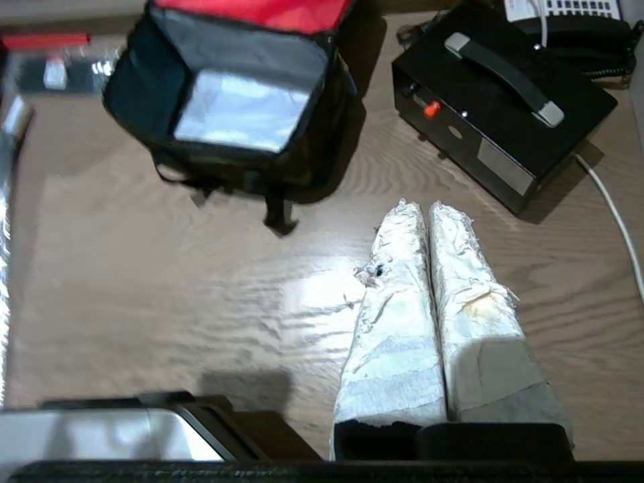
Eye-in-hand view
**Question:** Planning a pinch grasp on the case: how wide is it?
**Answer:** That'd be about 28.5 cm.

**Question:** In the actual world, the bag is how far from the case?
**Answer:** I get 35.6 cm.

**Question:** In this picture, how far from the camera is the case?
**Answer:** Looks like 60.8 cm.

